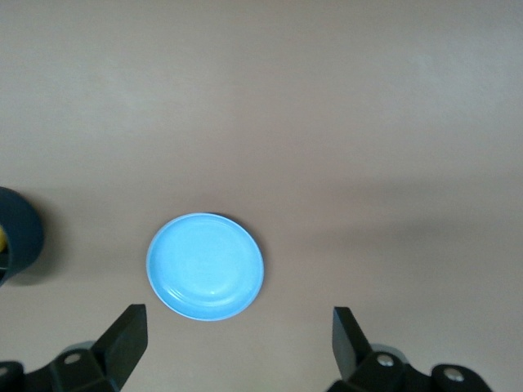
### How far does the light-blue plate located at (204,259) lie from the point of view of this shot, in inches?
Approximately 21.7 inches.

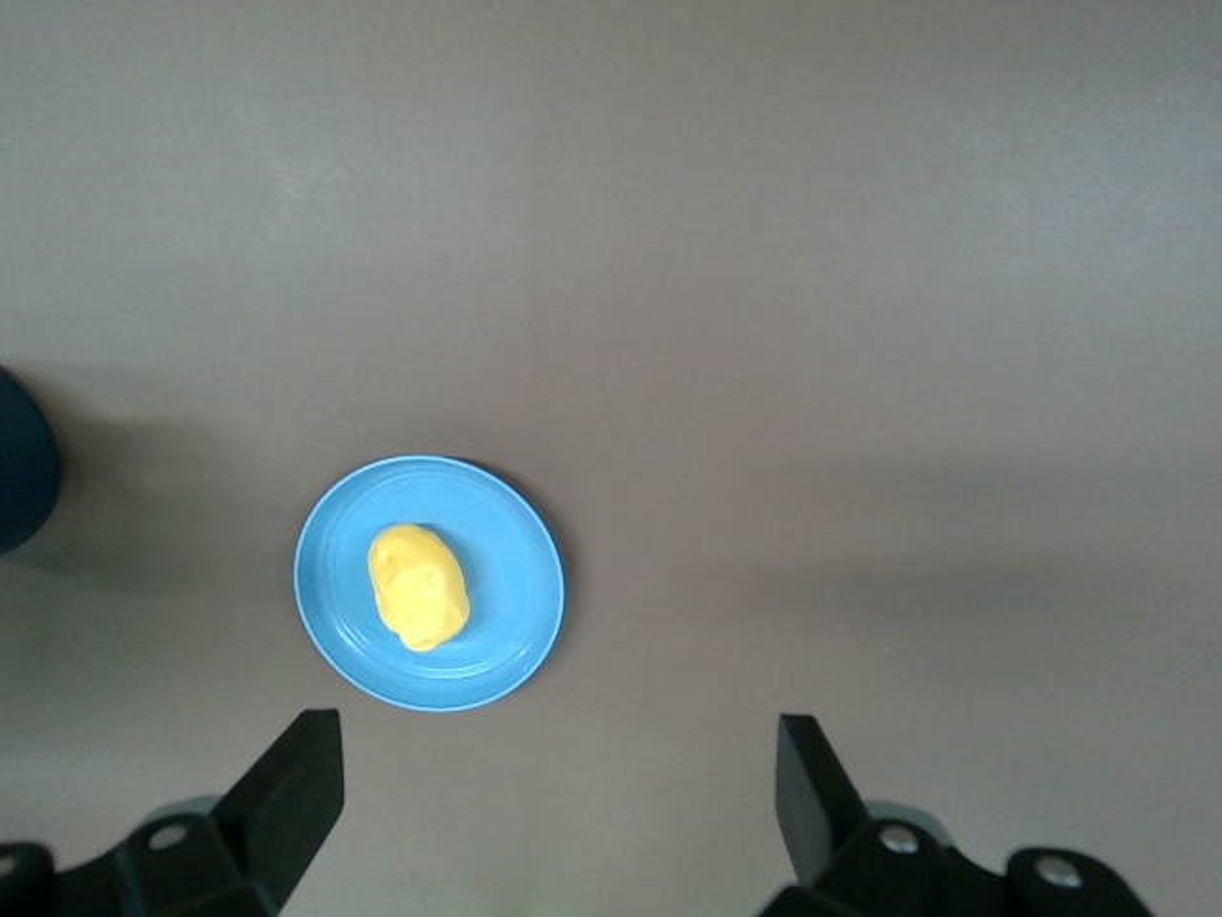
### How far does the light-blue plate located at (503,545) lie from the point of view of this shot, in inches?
Approximately 21.3 inches.

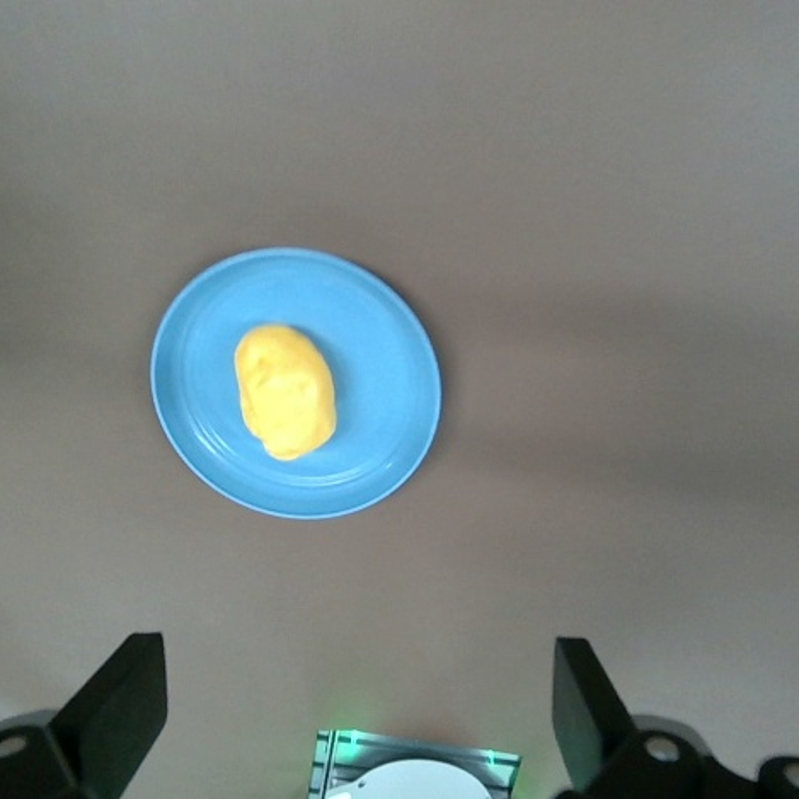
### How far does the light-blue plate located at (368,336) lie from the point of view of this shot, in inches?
Approximately 17.4 inches.

